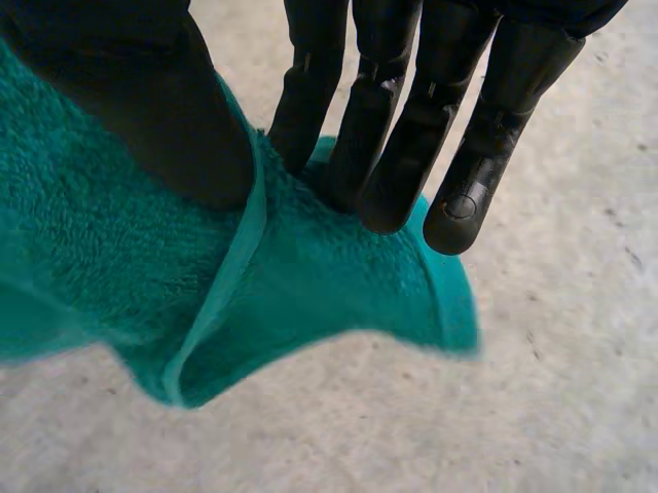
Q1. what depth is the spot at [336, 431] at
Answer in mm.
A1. I'd estimate 520 mm.

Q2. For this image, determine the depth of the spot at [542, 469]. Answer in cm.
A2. I'd say 52.9 cm.

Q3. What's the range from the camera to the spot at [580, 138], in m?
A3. Somewhere near 0.626 m.

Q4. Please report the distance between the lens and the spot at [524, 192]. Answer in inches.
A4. Close to 23.7 in.

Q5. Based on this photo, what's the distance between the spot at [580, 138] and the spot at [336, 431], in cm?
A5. Approximately 56.9 cm.

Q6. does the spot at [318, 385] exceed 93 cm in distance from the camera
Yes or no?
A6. no

